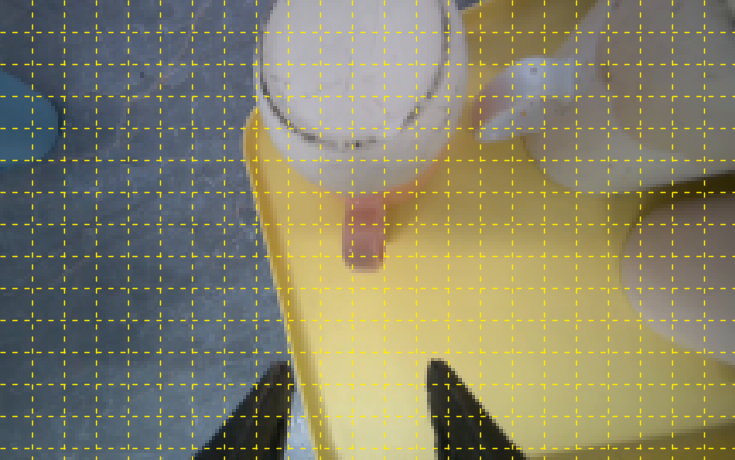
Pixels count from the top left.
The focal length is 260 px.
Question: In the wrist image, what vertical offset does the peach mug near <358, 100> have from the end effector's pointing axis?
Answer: Up by 85mm

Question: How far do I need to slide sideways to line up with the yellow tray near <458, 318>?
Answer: Right by 66mm

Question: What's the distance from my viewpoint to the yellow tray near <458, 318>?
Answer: 165mm

